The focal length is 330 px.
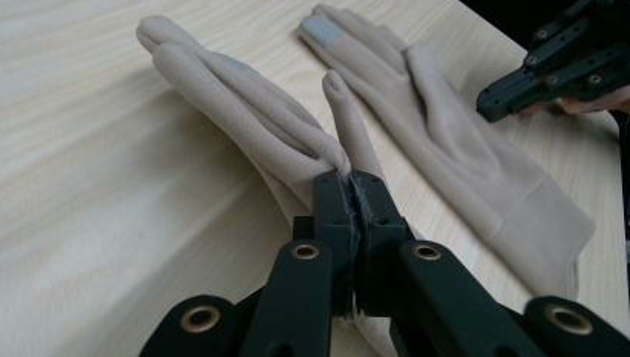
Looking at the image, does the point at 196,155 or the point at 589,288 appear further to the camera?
the point at 589,288

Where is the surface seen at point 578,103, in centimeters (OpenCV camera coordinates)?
(19.6, -5.6, 24.5)

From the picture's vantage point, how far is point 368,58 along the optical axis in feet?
0.748

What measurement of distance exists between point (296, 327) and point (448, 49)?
329 millimetres

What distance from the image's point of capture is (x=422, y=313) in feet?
0.201

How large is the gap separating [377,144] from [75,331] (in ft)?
0.559

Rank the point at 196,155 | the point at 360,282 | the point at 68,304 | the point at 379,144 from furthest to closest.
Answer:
the point at 379,144 > the point at 196,155 > the point at 68,304 > the point at 360,282

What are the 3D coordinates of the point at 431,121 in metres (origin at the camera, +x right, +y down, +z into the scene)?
(0.077, -0.037, 0.218)

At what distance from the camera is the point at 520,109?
0.234 meters

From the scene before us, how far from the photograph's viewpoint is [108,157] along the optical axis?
5.67 inches

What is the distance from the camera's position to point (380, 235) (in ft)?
0.266

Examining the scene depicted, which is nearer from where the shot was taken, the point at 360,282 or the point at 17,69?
the point at 360,282

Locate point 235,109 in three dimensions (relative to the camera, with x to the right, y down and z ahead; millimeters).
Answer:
(-30, -26, 127)

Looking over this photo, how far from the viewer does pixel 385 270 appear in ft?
0.268

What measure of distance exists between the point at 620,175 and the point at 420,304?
1.156ft

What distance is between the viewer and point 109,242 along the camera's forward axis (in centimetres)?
12.7

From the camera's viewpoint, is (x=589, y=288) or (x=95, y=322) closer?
(x=95, y=322)

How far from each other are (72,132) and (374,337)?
15.2cm

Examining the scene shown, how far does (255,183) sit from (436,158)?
0.116 m

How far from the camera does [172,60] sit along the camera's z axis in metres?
0.125

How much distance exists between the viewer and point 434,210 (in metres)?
0.196

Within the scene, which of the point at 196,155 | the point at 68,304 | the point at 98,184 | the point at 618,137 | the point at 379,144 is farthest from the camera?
the point at 618,137

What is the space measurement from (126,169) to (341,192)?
101mm
